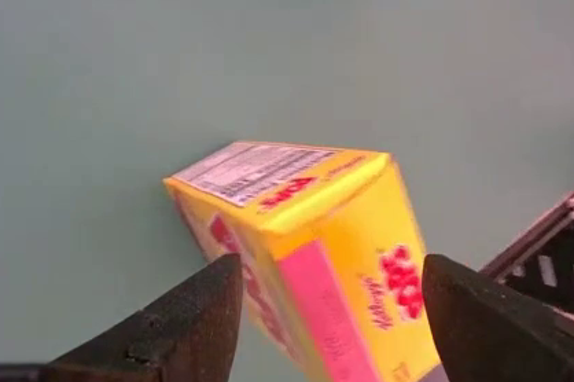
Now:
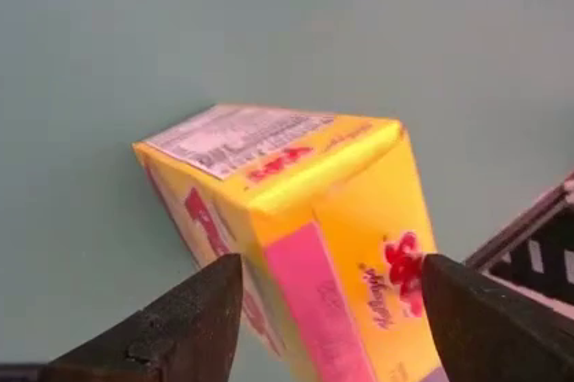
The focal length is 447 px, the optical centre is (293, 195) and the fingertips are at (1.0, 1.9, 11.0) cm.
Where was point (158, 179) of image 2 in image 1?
[186, 208]
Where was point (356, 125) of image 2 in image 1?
[351, 157]
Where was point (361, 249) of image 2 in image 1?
[359, 261]
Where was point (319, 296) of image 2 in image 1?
[324, 302]
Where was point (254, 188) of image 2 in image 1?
[267, 213]
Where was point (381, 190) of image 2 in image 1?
[374, 211]
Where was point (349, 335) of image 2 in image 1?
[352, 337]
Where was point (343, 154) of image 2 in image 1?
[341, 182]
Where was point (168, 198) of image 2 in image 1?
[194, 224]
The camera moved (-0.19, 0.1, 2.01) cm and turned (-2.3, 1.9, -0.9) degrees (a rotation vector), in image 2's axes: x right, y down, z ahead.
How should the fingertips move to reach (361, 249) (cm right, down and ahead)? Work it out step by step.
Match in image 1: (359, 261)
Lens distortion: small
Without the rotation = (359, 261) rotated by (2.3, -1.9, 0.9) degrees = (343, 243)
Parallax in x = 343 − 361 = -18 px
Pixels from centre = 343 − 293 = 50 px
Depth = (focal length × move right − pixels from centre × move ahead) ÷ parallax = (447 × (-0.19) − 50 × 2.01) ÷ (-18) = (-84.93 − 100.5) ÷ (-18) = -185.43 ÷ (-18) = 10.3 cm
Right of the camera = (x − centre x) × depth ÷ focal length = (361 − 293) × 10.3 ÷ 447 = 1.6 cm
Down from the camera = (y − centre y) × depth ÷ focal length = (249 − 195) × 10.3 ÷ 447 = 1.2 cm
Offset = (right, down, depth) − fingertips = (1.6, 1.2, 10.3) − (1.0, 1.9, 11.0) = (0.6, -0.7, -0.7) cm
Would the fingertips close on that exact spot? yes
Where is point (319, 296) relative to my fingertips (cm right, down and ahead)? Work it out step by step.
Match in image 1: (324, 302)
Lens distortion: small
Without the rotation = (324, 302) rotated by (2.3, -1.9, 0.9) degrees = (307, 283)
Parallax in y = 283 − 296 = -13 px
Pixels from centre = 283 − 195 = 88 px
Depth = (focal length × move down − pixels from centre × move ahead) ÷ parallax = (447 × 0.1 − 88 × 2.01) ÷ (-13) = (44.7 − 176.88) ÷ (-13) = -132.18 ÷ (-13) = 10.2 cm
Right of the camera = (x − centre x) × depth ÷ focal length = (319 − 293) × 10.2 ÷ 447 = 0.6 cm
Down from the camera = (y − centre y) × depth ÷ focal length = (296 − 195) × 10.2 ÷ 447 = 2.3 cm
Offset = (right, down, depth) − fingertips = (0.6, 2.3, 10.2) − (1.0, 1.9, 11.0) = (-0.4, 0.4, -0.8) cm
Would the fingertips close on that exact spot? yes
